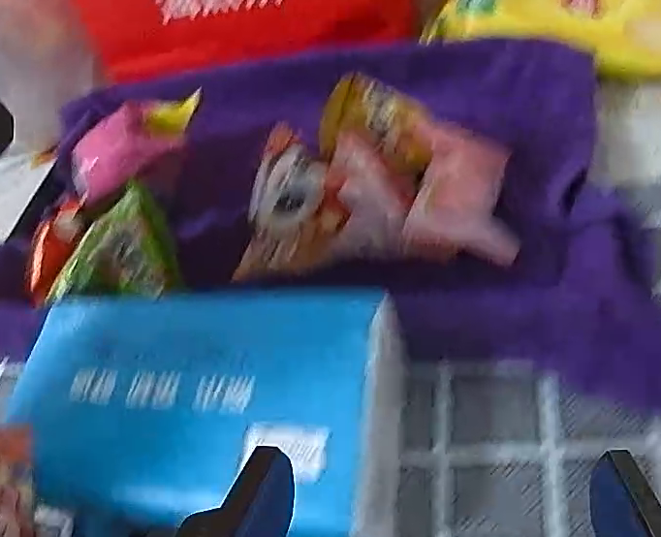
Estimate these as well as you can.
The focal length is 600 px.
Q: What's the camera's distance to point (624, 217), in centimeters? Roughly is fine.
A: Roughly 23 cm.
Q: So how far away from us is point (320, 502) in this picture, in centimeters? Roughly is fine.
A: About 17 cm from the camera.
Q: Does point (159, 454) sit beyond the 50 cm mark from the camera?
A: No.
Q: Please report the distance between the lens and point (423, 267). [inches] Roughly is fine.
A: I'd say 11 in.
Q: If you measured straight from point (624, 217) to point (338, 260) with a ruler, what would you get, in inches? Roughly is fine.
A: I get 5 in.
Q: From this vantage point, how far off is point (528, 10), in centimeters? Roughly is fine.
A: Close to 35 cm.
